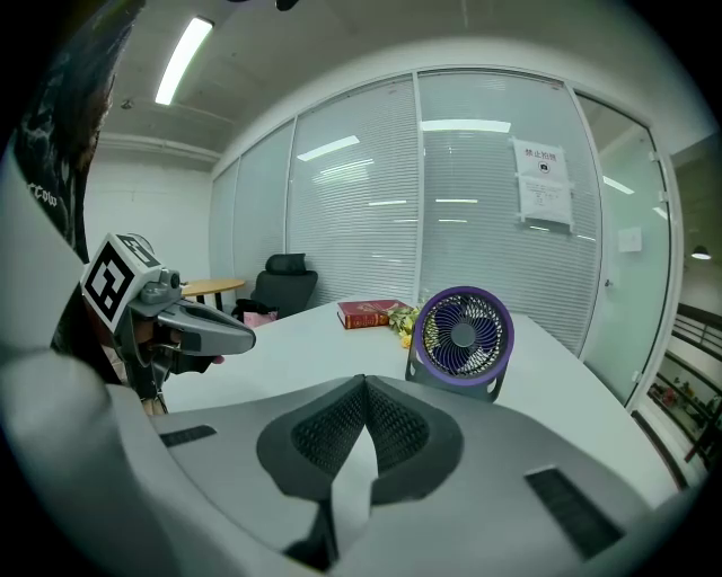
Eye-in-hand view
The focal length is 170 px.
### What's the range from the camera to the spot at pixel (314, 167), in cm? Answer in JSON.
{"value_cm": 113.6}

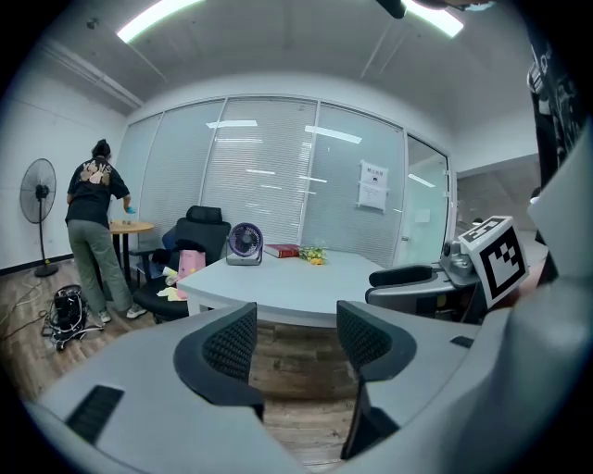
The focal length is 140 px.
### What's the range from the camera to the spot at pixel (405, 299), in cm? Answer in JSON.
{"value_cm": 11.5}

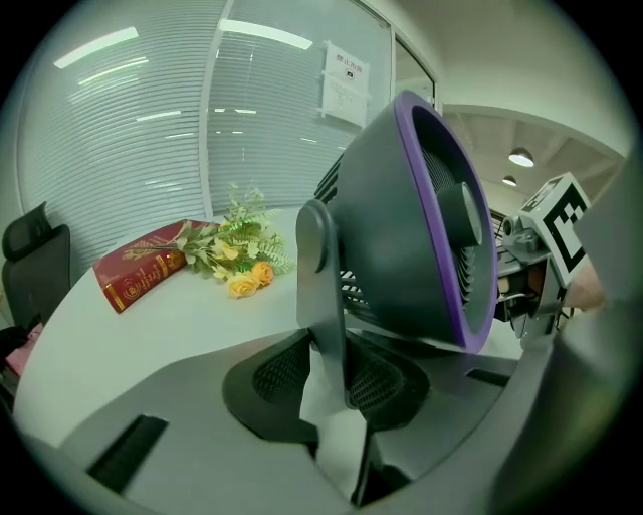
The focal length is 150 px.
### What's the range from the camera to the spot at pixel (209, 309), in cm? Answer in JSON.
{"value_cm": 16.8}

